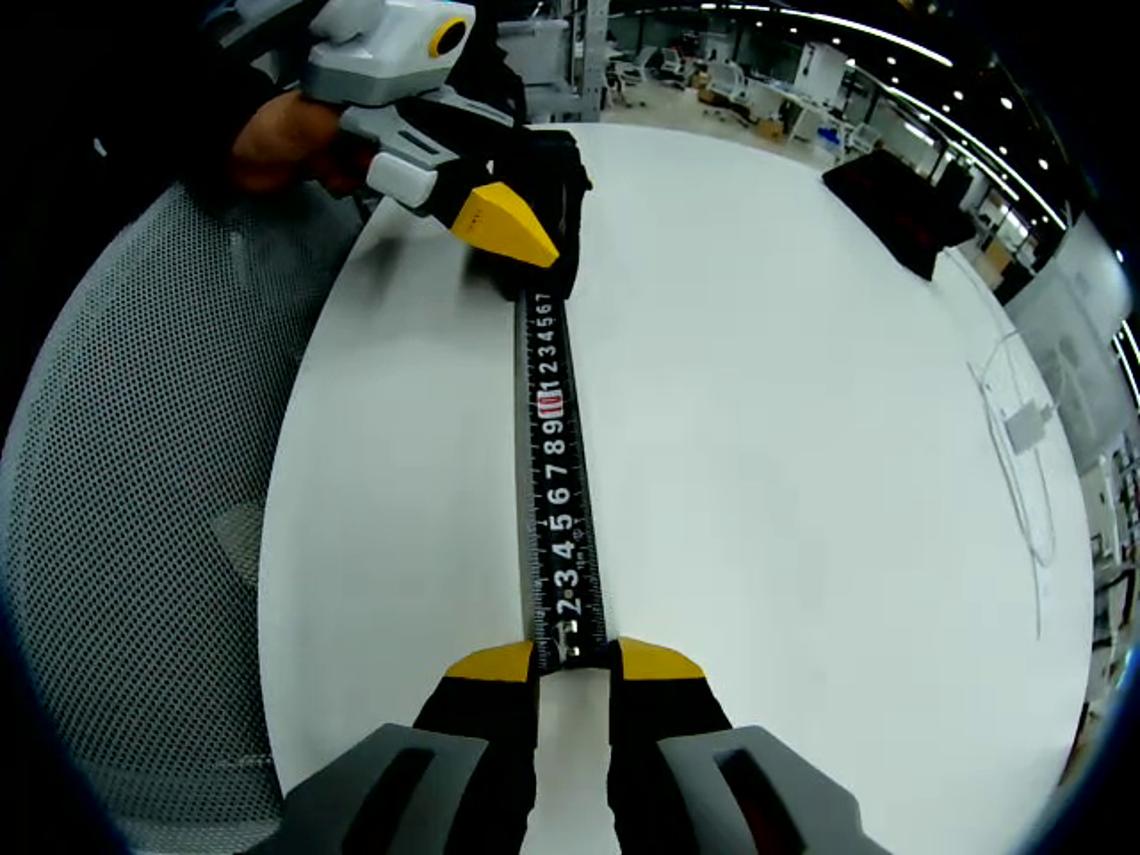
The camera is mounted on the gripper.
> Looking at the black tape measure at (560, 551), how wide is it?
24 mm
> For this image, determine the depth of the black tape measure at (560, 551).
120 mm
